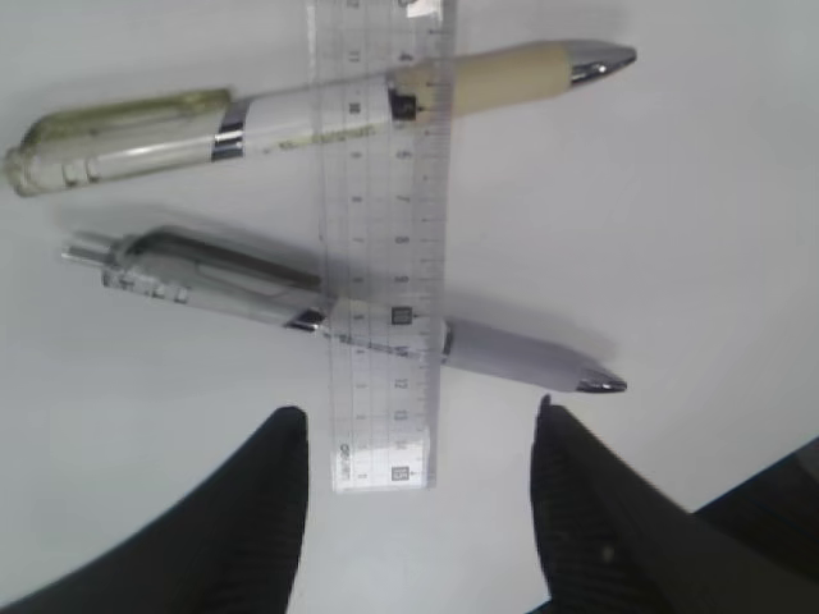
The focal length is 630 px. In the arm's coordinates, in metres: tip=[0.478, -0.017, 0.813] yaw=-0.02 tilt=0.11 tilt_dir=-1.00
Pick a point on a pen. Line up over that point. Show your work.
Pen: pixel (90, 146)
Where the gripper would land: (408, 327)
Error right in the picture: about -0.067 m
Error up in the picture: about 0.049 m
Picture right, in the arm's axes = (cos(yaw), sin(yaw)) = (cos(-0.02), sin(-0.02)) = (1.000, -0.020)
Picture up, in the arm's axes = (-sin(yaw), cos(yaw)) = (0.020, 1.000)
Move = error right * picture right + error up * picture up = -0.067 * (1.000, -0.020) + 0.049 * (0.020, 1.000) = (-0.066, 0.050) m
Goal = tip + move = (0.478, -0.017) + (-0.066, 0.050) = (0.412, 0.033) m
Length of the move = sqrt((-0.066)^2 + 0.050^2) = 0.083 m
Lined up to begin with (within 0.02 m)? 0.083 >= 0.02, so no
